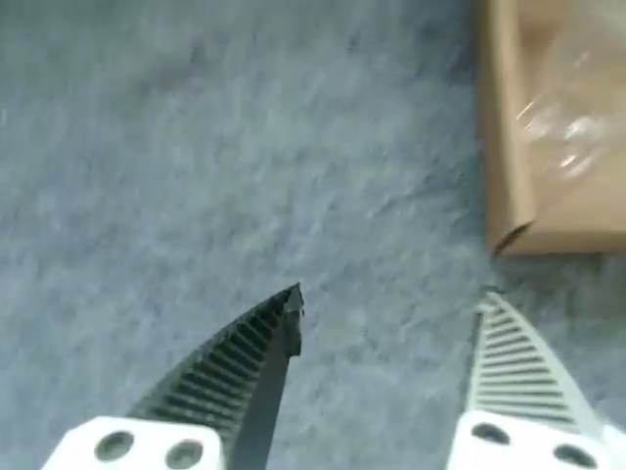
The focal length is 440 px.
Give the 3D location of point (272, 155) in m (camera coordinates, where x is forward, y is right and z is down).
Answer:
(0.204, -0.018, -0.036)

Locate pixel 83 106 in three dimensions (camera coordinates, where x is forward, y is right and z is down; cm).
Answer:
(23.0, -11.9, -6.6)

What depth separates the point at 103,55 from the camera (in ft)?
0.774

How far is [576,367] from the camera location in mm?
162

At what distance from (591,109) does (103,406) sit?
24.1 cm

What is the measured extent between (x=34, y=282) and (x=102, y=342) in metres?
0.048

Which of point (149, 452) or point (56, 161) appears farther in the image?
point (56, 161)

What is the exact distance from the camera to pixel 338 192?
0.638ft

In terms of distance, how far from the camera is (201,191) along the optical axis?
207 mm

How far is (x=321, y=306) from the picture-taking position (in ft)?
0.604

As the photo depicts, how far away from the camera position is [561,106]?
186 mm

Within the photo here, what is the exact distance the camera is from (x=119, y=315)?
0.655 feet

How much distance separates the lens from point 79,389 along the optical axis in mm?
195

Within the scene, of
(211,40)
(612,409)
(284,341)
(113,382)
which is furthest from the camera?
(211,40)

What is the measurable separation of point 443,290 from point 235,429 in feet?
0.385

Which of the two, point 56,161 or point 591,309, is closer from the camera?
point 591,309

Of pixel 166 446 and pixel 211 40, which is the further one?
pixel 211 40

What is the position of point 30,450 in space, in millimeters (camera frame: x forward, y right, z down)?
(192, -123, 95)

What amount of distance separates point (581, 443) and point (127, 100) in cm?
23.1

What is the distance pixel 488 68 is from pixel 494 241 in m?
0.065

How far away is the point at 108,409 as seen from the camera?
7.49 inches

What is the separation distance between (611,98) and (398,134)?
8.8 cm

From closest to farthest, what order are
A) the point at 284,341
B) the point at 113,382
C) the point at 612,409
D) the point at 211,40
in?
1. the point at 284,341
2. the point at 612,409
3. the point at 113,382
4. the point at 211,40
